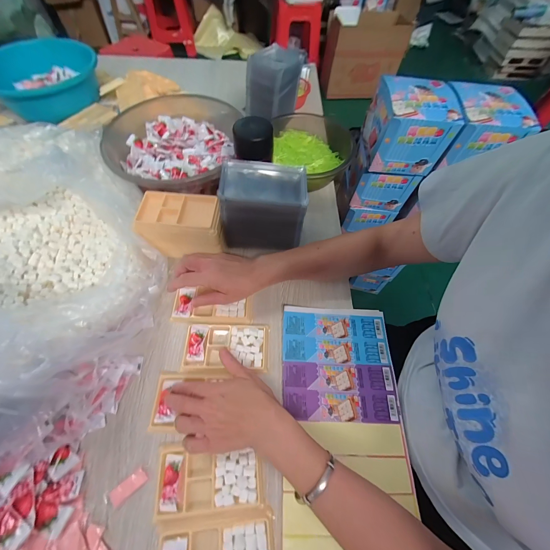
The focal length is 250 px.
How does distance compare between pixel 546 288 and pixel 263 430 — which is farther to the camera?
pixel 263 430

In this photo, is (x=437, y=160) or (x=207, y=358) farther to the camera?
(x=437, y=160)

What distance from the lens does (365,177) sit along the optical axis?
0.646 m

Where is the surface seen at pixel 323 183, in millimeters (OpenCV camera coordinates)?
(113, -212, 588)

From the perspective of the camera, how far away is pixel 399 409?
0.377 meters

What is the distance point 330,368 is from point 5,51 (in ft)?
3.869

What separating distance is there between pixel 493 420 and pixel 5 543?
513 millimetres

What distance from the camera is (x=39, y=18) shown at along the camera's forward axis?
1.135 meters

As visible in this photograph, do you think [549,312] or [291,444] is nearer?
[549,312]

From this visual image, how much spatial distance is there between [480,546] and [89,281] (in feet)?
2.208

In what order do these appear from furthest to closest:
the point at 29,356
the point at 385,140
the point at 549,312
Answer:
1. the point at 385,140
2. the point at 29,356
3. the point at 549,312

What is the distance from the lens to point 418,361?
1.292 ft

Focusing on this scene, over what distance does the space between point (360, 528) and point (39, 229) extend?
0.654m

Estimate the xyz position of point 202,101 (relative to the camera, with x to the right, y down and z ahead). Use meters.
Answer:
(-0.177, -0.425, 0.620)

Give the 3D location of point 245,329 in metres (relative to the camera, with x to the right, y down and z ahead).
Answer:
(-0.049, 0.089, 0.417)

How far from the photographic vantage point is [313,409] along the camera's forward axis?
1.207 feet

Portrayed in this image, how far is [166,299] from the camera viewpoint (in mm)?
446

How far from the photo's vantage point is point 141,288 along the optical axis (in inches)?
16.59

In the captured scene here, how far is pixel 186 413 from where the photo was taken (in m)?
0.317

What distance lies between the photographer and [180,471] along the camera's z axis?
32.4cm

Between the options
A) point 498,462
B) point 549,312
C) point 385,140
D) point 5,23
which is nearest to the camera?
point 549,312

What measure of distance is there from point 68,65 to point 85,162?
1.824 feet

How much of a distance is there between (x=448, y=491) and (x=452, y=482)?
15 mm
